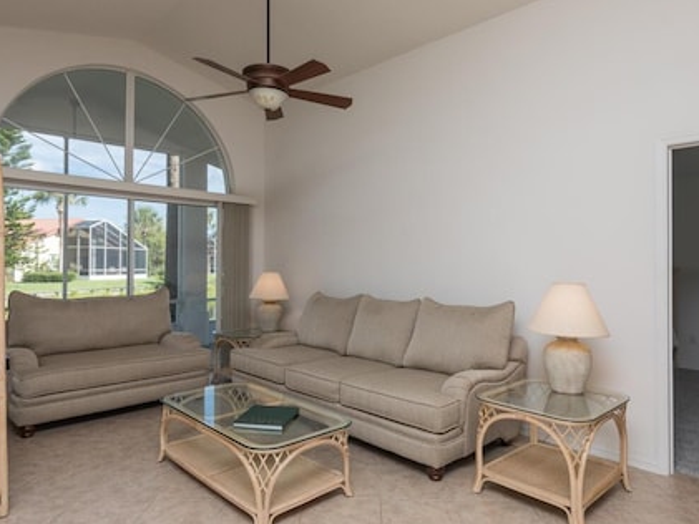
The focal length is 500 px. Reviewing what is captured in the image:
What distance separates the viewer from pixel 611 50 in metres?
3.20

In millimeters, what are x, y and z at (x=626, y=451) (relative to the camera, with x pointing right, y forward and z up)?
(1611, 2903, -1104)

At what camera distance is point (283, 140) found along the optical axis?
5.92 m

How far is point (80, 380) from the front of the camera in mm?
3790

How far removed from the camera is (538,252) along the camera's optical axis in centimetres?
357

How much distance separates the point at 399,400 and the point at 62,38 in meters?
4.57

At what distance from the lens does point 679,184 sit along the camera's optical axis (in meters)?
6.05

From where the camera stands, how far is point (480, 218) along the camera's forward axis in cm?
392

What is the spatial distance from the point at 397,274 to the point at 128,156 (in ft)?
9.97

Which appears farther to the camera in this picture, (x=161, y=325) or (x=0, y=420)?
(x=161, y=325)

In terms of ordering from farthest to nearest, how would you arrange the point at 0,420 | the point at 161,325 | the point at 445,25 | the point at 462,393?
the point at 161,325 > the point at 445,25 > the point at 462,393 > the point at 0,420

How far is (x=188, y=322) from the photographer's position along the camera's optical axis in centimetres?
568

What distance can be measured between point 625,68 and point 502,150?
947 mm

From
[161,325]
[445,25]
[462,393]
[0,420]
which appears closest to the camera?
[0,420]

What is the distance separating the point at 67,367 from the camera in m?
3.82

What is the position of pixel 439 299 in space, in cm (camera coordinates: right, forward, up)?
(75, 421, -31)

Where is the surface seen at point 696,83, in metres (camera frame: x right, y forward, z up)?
(1.99, 2.84, 1.02)

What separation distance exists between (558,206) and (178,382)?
336 cm

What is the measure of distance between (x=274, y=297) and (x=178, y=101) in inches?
95.7

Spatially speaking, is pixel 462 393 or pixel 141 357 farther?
pixel 141 357

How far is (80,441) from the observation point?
352 centimetres

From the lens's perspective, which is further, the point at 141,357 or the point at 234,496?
the point at 141,357

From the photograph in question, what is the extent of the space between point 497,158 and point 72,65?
407 centimetres
